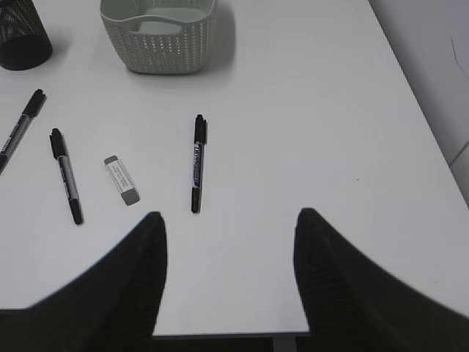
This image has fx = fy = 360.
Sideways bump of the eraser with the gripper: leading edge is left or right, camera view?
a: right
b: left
b
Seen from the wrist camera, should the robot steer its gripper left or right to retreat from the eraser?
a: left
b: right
b
